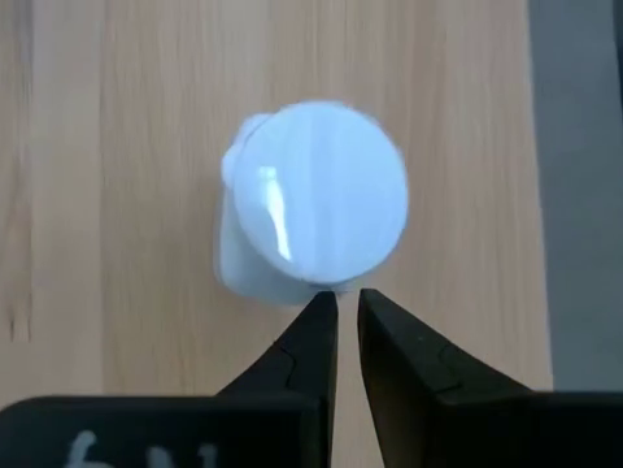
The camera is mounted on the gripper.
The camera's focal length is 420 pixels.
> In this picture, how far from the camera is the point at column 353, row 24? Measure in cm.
34.4 cm
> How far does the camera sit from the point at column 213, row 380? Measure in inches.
11.6 in
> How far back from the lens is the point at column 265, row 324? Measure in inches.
12.1 in
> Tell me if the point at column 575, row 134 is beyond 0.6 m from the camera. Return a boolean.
true
